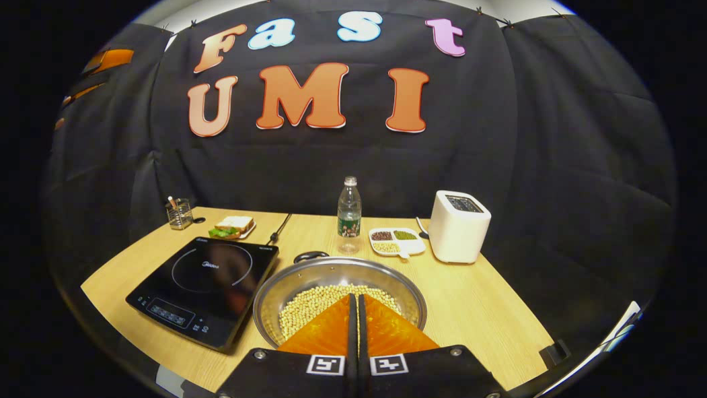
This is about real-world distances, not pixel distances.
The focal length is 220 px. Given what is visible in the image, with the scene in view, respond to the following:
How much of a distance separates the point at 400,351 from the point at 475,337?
1.116ft

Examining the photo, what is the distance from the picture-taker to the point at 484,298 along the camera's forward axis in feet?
1.20

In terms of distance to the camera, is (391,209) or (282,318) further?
(391,209)

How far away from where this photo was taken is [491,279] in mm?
428

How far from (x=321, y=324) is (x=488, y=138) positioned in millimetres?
1012

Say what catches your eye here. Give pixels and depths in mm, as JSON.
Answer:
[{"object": "induction cooktop", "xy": [206, 287], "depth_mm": 309}]

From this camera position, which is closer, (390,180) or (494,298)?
(494,298)

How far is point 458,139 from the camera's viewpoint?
2.659 ft

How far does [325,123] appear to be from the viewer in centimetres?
79.6

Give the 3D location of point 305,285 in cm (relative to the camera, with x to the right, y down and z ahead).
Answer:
(-9.5, 19.5, 39.0)

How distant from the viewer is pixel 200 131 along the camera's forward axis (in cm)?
73.5

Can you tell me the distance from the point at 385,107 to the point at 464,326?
0.84 metres

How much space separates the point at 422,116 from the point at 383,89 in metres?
0.20

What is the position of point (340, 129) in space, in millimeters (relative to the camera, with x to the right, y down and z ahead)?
(-53, -310, 809)

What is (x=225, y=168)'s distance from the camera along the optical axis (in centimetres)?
82.4

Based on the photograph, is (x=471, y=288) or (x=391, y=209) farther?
(x=391, y=209)

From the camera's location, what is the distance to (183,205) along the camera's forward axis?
2.095ft

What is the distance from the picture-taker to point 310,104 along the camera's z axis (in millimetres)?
766
